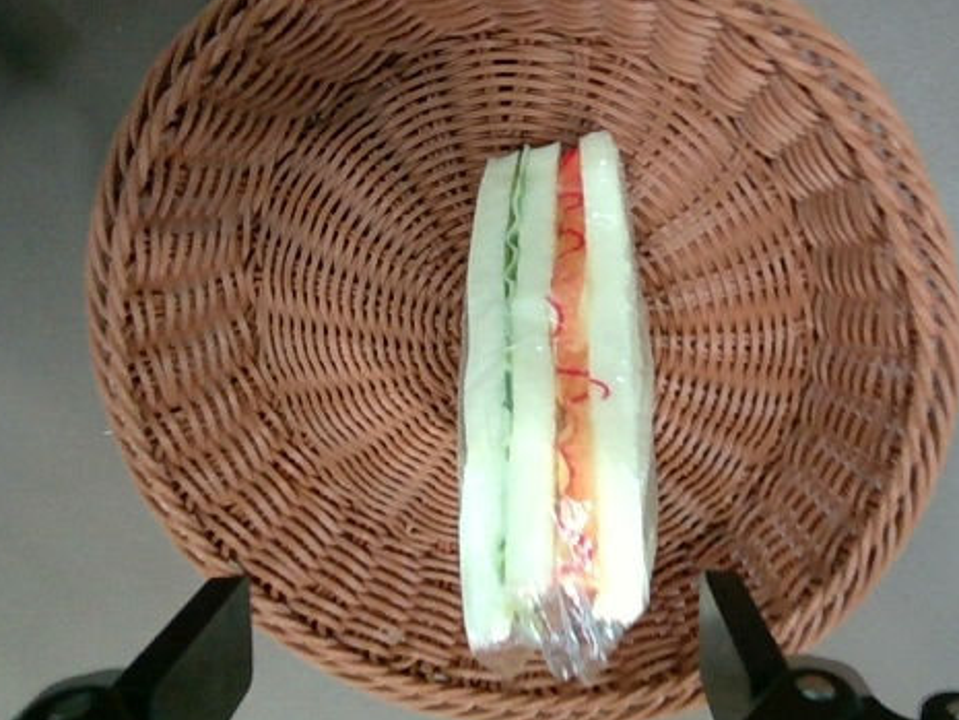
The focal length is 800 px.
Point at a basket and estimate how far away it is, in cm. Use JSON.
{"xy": [234, 287], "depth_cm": 30.9}
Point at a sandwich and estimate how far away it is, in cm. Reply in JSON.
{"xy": [553, 430], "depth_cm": 21.6}
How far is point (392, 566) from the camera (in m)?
0.33
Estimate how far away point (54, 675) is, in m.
0.40
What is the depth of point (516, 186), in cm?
25.9
